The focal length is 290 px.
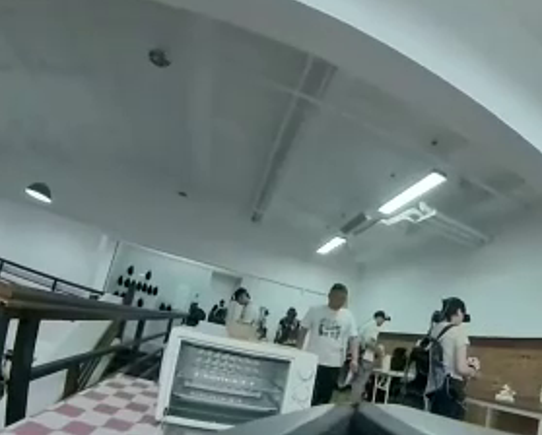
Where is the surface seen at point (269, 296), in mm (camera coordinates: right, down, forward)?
(-75, 1564, 5798)

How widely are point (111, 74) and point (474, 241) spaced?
542.6 centimetres

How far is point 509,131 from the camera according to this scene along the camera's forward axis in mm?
1094

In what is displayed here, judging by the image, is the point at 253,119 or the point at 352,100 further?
the point at 253,119

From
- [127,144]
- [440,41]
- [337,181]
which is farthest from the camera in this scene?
[127,144]

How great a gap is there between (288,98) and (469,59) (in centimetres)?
235.2

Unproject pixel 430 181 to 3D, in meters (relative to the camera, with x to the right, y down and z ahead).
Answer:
(1.655, -0.432, 2.812)

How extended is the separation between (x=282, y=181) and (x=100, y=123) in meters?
3.243

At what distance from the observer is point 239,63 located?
3.102 meters

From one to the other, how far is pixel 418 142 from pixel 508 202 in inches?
58.75

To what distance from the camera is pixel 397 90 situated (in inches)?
47.02

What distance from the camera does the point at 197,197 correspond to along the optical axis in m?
6.296

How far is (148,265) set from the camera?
610.5 centimetres

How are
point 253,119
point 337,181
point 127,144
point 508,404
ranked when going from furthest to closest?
point 127,144 > point 337,181 > point 253,119 > point 508,404

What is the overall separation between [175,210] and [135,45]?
347.0cm

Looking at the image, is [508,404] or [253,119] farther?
[253,119]

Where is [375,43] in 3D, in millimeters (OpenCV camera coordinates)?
(369, -695, 1037)

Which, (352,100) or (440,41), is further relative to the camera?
(352,100)

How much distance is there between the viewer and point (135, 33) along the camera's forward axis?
3.031 m

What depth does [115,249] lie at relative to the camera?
6.099 meters

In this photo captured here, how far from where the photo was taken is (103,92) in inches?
160.61

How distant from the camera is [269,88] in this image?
332.7 cm

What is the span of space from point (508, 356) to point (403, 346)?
2123mm
